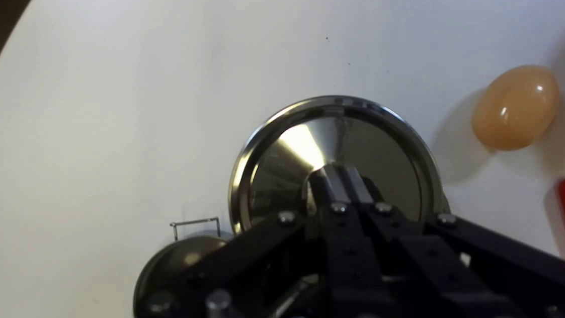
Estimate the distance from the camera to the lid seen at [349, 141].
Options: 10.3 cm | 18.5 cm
18.5 cm
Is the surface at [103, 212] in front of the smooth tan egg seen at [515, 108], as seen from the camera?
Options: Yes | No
No
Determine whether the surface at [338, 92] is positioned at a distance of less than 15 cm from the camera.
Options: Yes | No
No
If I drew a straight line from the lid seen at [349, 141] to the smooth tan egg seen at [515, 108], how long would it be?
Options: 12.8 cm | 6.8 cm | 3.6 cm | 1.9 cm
12.8 cm
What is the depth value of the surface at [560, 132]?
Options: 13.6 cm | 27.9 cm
27.9 cm
